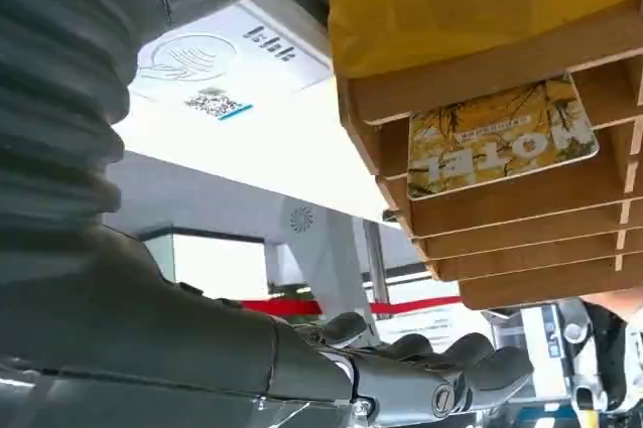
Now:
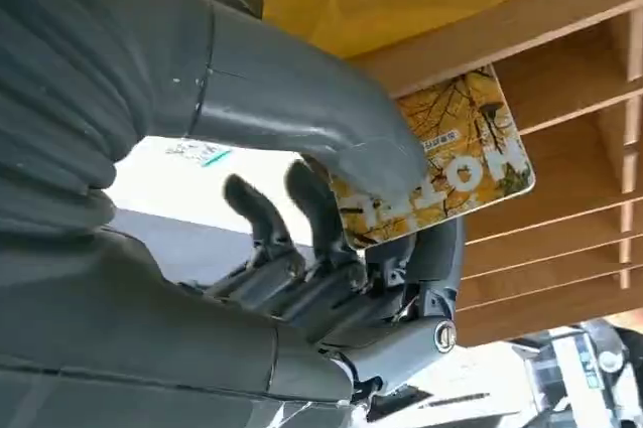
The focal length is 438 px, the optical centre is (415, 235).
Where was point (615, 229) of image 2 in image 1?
[614, 221]
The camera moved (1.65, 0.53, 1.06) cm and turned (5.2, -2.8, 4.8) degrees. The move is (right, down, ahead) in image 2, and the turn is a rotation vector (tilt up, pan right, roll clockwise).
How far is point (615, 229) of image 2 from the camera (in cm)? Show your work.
In image 1: (614, 221)
Lens distortion: small
With the camera's turn undone = (614, 221) rotated by (-5.2, 2.8, -4.8) degrees = (640, 243)
Disparity in x = 640 - 615 = 25 px
Pixels from centre = 640 - 415 = 225 px
Depth = (focal length * move right - pixels from centre * move ahead) / disparity = (438 * 1.65 - 225 * 1.06) / 25 = (722.7 - 238.5) / 25 = 484.2 / 25 = 19.4 cm
